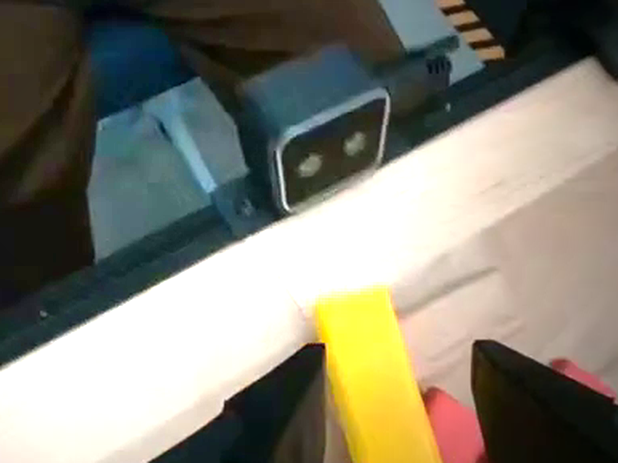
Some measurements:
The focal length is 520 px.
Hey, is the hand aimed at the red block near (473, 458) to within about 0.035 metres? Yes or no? no
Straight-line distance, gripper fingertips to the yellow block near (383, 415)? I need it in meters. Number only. 0.043
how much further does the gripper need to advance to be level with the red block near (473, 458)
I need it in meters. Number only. 0.032
